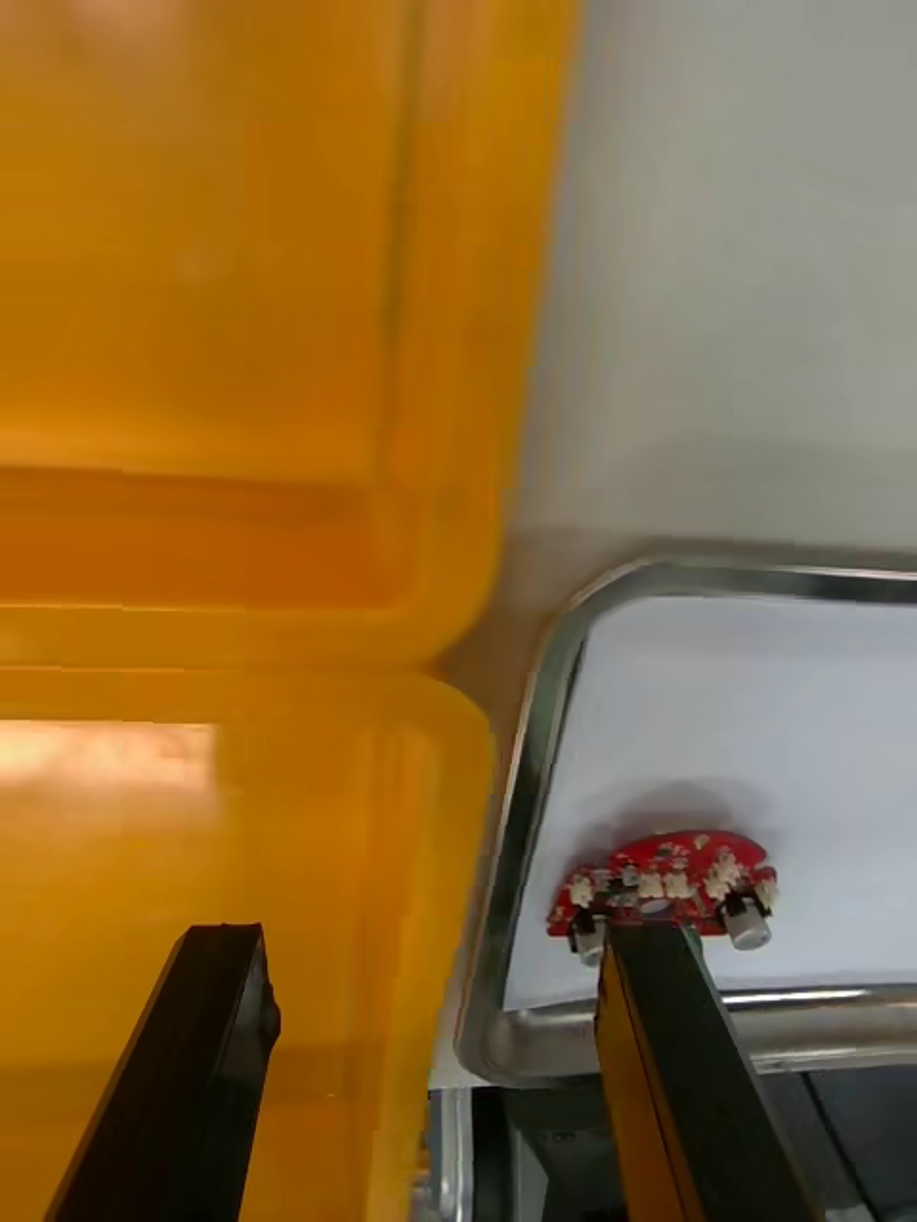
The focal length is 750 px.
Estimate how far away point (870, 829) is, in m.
0.32
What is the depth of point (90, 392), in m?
0.19
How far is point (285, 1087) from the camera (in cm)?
34.4
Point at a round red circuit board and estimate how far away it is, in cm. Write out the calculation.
Pixel: (692, 881)
Edges: (563, 883), (774, 881)
Apparent size = √((774 − 563)² + (883 − 881)²) = 211 px
True size ≈ 8.8 cm
Distance = focal length × true size ÷ apparent size = 750 × 8.8 ÷ 211 = 31.3 cm
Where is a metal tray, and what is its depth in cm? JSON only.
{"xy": [870, 1024], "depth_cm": 35.5}
